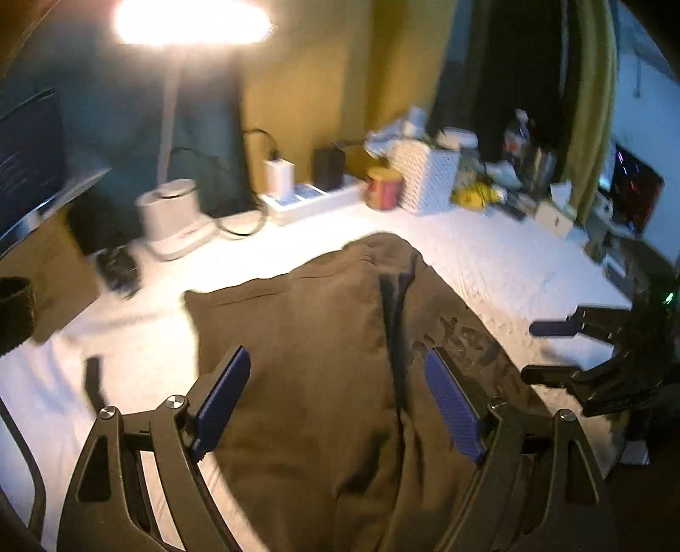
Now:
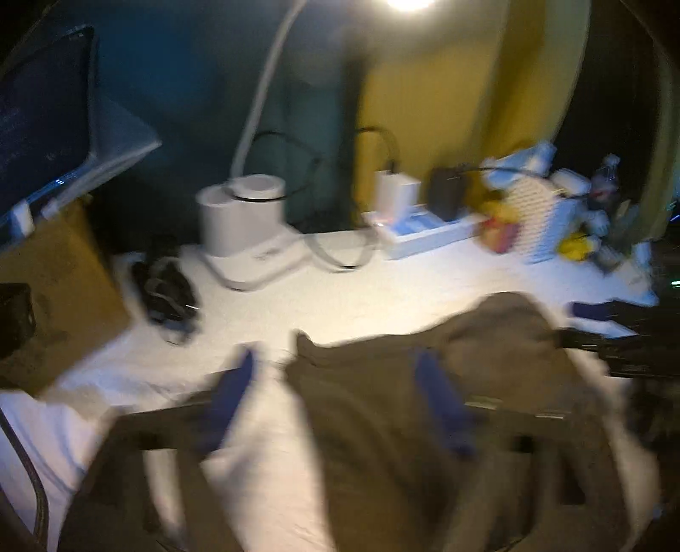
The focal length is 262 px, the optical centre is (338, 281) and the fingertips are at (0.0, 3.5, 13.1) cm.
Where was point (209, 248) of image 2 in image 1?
[148, 236]
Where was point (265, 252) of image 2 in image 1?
[186, 233]
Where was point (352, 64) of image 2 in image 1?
[232, 88]
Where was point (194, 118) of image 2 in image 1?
[130, 147]
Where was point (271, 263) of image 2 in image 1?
[190, 239]
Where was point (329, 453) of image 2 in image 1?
[213, 366]
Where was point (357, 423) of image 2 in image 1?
[233, 342]
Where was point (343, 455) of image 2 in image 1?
[221, 365]
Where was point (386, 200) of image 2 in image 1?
[272, 182]
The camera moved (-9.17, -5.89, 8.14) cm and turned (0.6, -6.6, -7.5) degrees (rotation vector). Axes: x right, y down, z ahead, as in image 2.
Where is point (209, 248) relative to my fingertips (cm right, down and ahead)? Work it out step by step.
In image 1: (148, 236)
Lens distortion: too large to triangulate
Estimated depth ≈ 24.9 cm
Right of the camera ≈ -13.5 cm
Down from the camera ≈ -3.4 cm
Offset = (right, down, depth) - fingertips = (-13.5, -3.4, 24.9) - (0.0, 3.5, 13.1) = (-13.5, -6.9, 11.8) cm
Between the fingers? no
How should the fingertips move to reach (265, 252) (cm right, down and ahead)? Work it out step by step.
In image 1: (186, 233)
Lens distortion: too large to triangulate
Estimated depth ≈ 26.3 cm
Right of the camera ≈ -7.6 cm
Down from the camera ≈ -2.9 cm
Offset = (right, down, depth) - fingertips = (-7.6, -2.9, 26.3) - (0.0, 3.5, 13.1) = (-7.6, -6.4, 13.2) cm
Between the fingers? no
